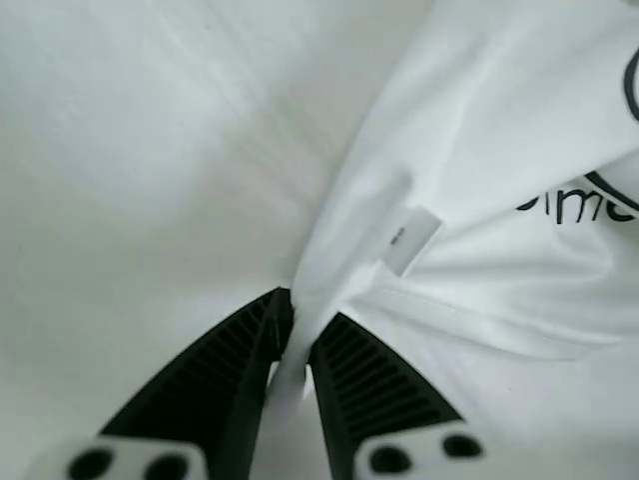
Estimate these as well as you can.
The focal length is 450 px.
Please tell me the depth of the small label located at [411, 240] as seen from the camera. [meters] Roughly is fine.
Around 0.15m.
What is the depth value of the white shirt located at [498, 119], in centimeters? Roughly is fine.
That's 15cm.
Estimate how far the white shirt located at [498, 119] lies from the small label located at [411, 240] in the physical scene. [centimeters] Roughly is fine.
Roughly 5cm.
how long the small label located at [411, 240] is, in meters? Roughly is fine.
Best guess, 0.02m.
